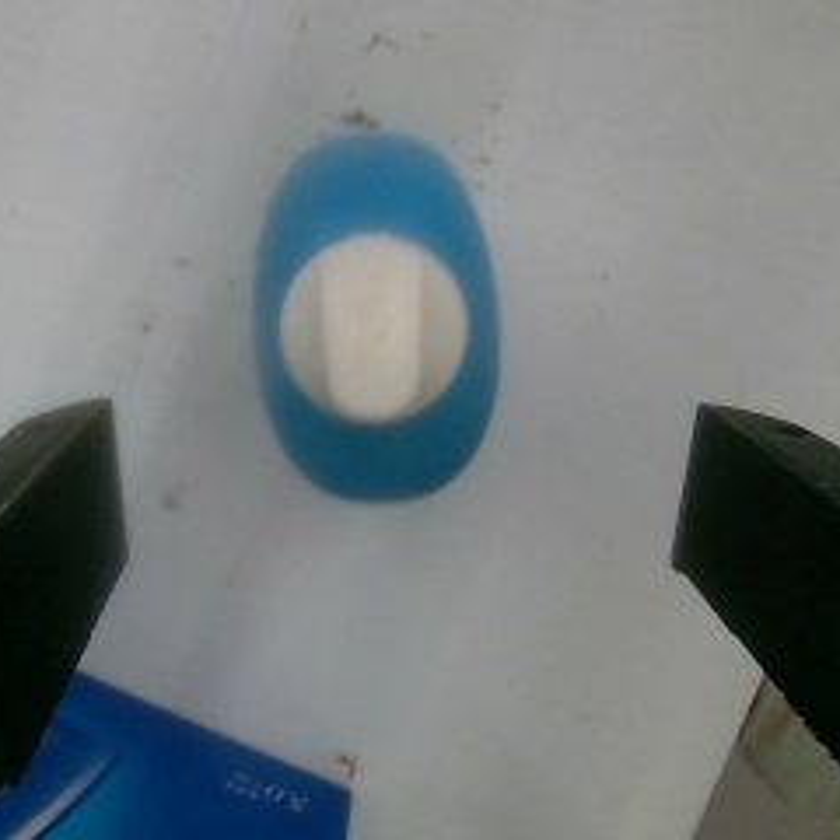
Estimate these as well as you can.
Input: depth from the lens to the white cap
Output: The depth of the white cap is 12.4 cm.
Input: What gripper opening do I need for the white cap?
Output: Edge to edge, the white cap spans 3.3 cm.
